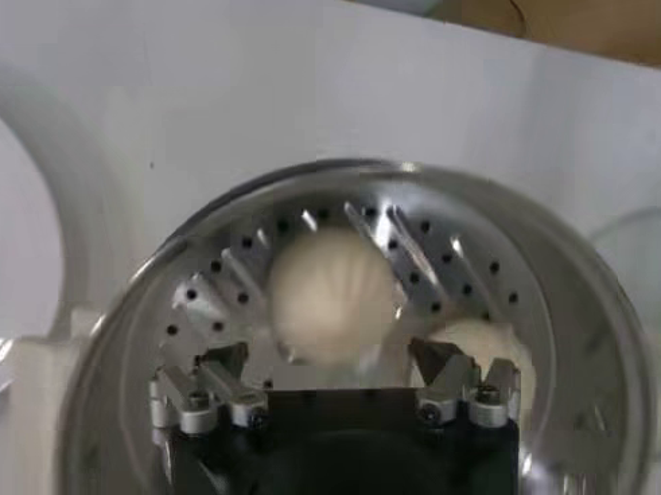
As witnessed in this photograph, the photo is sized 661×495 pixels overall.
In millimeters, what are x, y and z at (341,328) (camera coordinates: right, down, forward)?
(5, 41, 222)

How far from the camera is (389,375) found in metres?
0.285

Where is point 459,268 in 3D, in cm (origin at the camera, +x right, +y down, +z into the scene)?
(7.9, 1.3, 27.3)

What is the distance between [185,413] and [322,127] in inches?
11.81

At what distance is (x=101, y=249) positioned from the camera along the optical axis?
387 mm

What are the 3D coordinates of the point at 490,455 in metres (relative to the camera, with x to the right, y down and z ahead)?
(0.048, 0.063, 0.133)

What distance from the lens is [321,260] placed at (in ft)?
0.750

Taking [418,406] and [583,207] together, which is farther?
[583,207]

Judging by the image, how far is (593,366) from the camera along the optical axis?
261 millimetres

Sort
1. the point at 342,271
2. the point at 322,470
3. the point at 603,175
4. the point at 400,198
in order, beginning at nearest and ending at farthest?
the point at 322,470
the point at 342,271
the point at 400,198
the point at 603,175

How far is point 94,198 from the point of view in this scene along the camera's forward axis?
0.378m

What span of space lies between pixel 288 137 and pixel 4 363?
0.318 m

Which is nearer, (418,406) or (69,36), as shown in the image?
(418,406)

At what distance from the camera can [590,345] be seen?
259 mm

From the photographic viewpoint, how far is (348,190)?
25.4cm

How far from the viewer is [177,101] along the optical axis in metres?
0.372

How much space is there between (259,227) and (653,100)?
403mm

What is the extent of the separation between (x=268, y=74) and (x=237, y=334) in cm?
22.8

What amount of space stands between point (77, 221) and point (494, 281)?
0.341 metres

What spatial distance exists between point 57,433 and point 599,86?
48.7cm

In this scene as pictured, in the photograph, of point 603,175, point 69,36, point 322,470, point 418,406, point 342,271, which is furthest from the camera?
point 603,175

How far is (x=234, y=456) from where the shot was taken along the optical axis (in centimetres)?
13.1

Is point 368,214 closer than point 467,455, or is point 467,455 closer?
point 467,455
